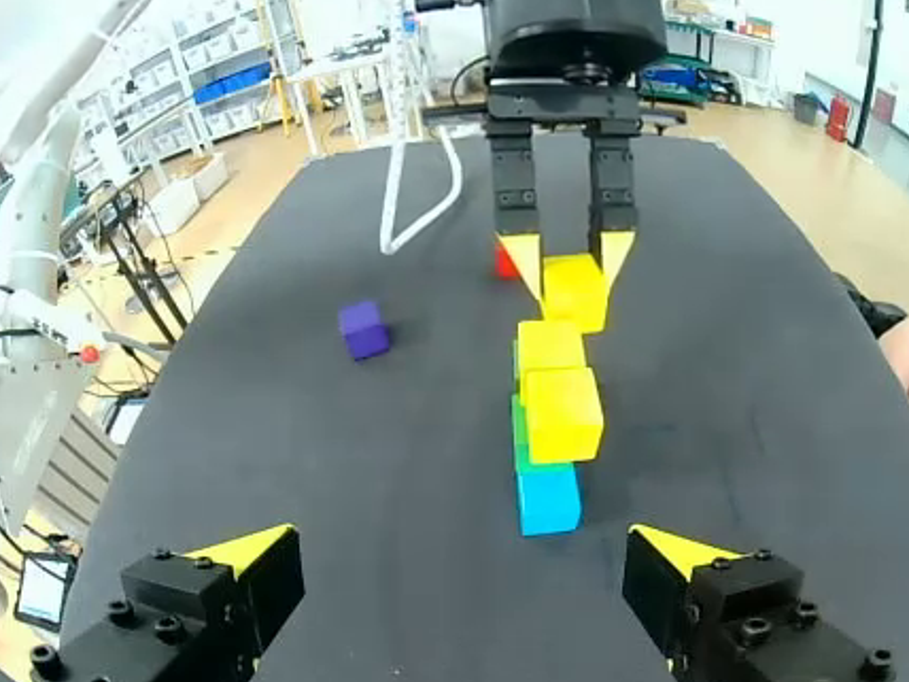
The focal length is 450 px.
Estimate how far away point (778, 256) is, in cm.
38.3
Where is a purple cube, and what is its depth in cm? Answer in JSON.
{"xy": [359, 321], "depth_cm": 32.2}
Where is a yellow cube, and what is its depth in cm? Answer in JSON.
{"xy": [566, 406], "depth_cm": 18.4}
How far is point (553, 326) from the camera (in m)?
0.214
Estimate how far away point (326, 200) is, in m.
0.533
